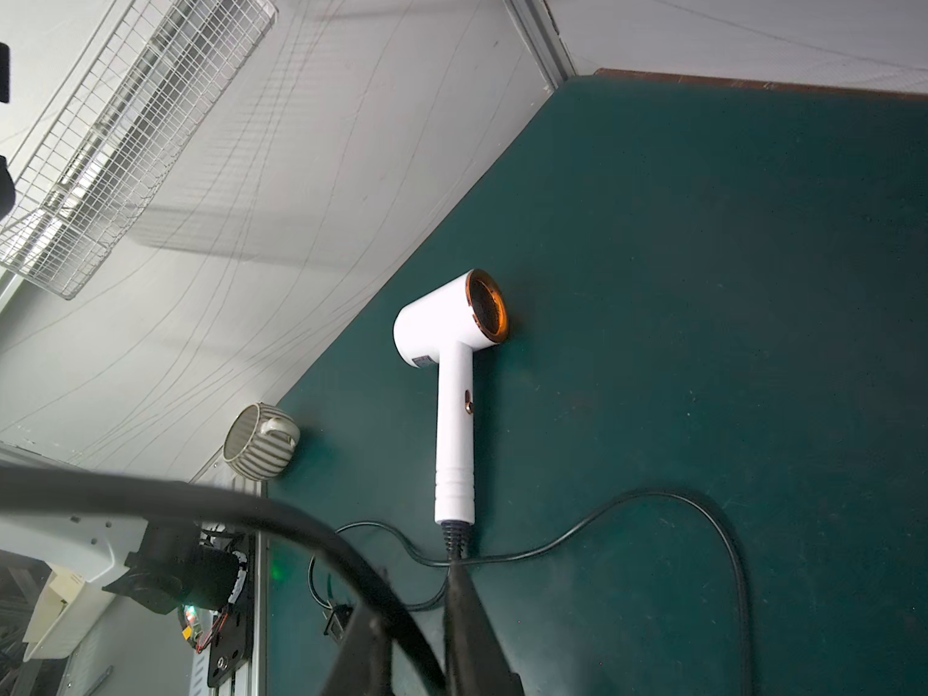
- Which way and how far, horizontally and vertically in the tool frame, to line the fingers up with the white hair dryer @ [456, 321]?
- Move 4 cm right and 7 cm down.
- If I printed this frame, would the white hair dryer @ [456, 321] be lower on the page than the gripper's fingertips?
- No.
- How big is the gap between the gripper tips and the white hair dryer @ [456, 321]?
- That's about 34 cm.
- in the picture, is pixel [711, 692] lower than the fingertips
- Yes.
